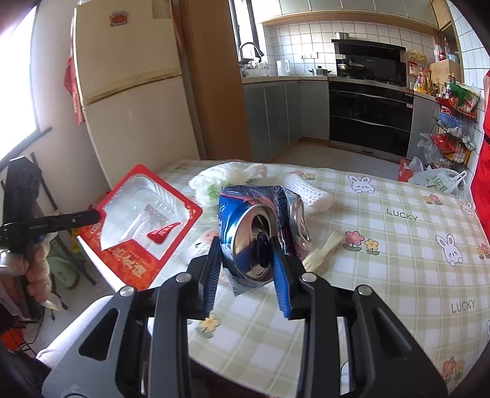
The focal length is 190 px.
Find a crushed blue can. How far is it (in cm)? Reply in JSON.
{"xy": [252, 214], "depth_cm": 11.3}
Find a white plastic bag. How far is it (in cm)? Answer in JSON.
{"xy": [208, 183], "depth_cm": 36.7}
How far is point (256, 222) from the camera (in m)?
0.116
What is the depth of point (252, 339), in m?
0.202
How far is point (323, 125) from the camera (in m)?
1.847
